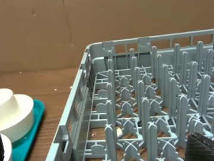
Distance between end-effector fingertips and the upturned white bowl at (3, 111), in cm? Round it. 30 cm
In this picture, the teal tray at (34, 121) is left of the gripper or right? left
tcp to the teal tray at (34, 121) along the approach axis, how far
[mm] 247 mm
